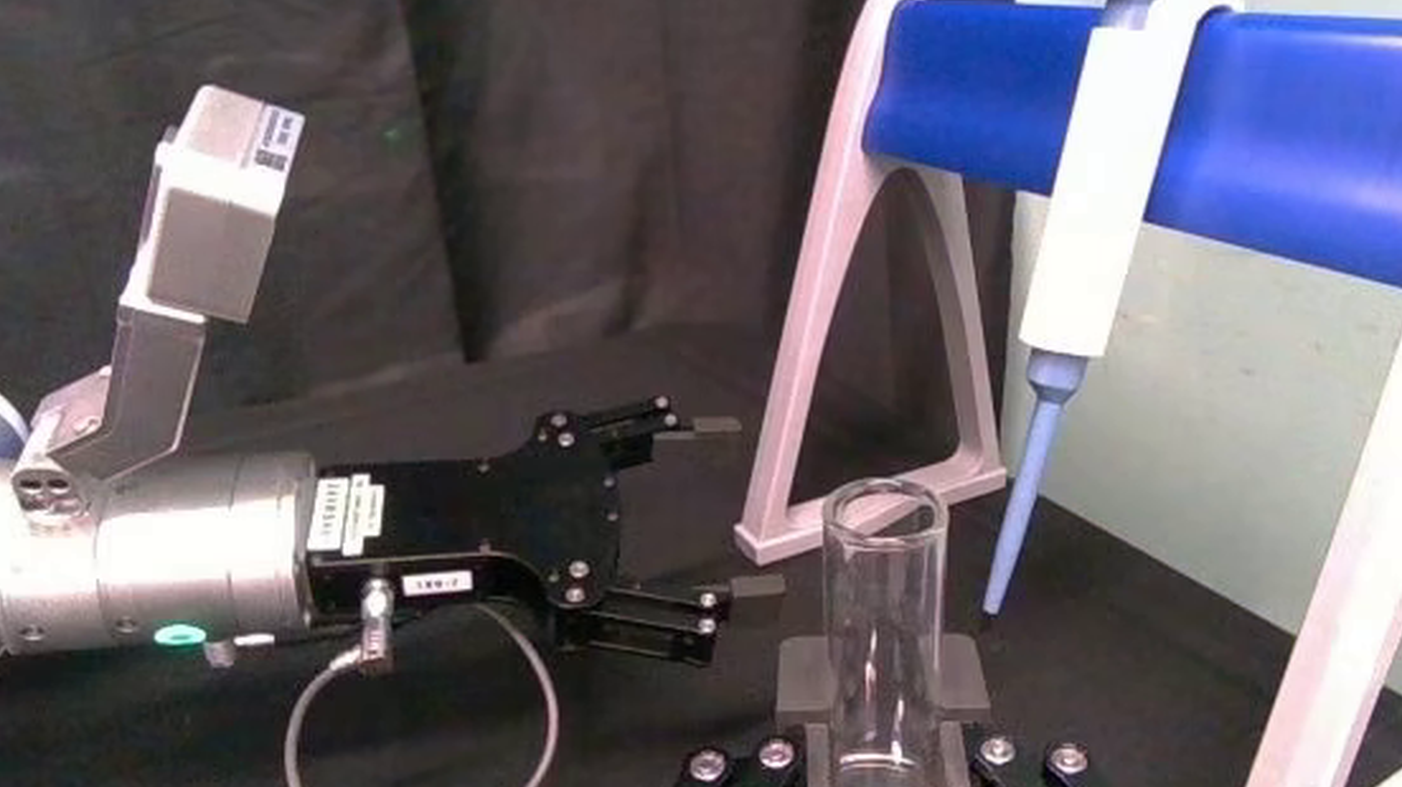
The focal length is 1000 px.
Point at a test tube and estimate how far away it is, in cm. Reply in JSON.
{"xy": [885, 521], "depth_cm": 14.5}
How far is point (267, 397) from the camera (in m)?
0.698
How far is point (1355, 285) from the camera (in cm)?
69.0
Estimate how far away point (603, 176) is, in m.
0.775
